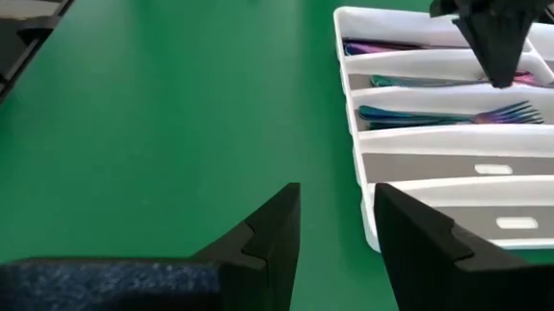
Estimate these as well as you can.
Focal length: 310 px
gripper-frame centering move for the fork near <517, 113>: right by 23.4cm, down by 4.3cm
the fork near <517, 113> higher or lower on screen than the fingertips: higher
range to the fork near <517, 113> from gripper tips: 35.0cm
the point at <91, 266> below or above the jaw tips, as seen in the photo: below
